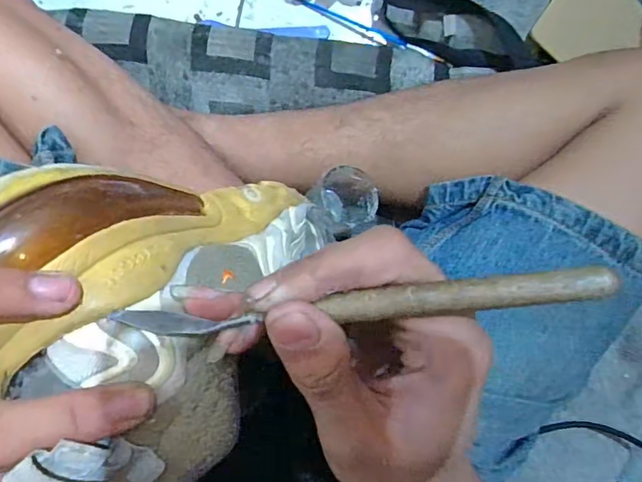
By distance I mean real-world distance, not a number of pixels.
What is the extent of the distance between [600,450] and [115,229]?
19.17 inches

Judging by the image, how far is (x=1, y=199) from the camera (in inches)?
6.24

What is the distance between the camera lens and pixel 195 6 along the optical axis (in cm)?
48.9

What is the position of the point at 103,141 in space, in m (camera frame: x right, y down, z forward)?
(-0.156, -0.071, 0.362)

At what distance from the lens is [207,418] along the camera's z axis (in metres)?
0.17

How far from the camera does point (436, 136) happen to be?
0.41 metres

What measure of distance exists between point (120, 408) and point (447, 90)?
14.15 inches

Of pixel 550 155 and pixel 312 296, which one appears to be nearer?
pixel 312 296

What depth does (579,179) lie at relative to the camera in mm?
380

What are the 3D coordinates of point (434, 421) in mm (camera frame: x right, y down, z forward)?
(37, 59, 167)

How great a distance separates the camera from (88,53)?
0.37 m

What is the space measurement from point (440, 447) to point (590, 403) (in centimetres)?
37.9

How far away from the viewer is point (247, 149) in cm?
43.6

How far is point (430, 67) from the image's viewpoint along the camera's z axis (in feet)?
1.56

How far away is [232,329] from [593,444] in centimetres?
44.5

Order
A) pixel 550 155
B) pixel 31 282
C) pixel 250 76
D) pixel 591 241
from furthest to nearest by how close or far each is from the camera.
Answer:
pixel 250 76, pixel 550 155, pixel 591 241, pixel 31 282

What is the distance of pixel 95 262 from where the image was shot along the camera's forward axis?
171 mm

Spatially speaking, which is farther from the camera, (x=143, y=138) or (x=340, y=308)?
(x=143, y=138)

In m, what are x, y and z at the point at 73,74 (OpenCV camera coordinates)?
(-0.173, -0.117, 0.356)

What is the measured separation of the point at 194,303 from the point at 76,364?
41mm

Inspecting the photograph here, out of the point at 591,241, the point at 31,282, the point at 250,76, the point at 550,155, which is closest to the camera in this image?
the point at 31,282

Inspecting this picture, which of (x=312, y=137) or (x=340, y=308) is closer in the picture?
(x=340, y=308)

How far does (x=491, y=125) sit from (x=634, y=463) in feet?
1.18
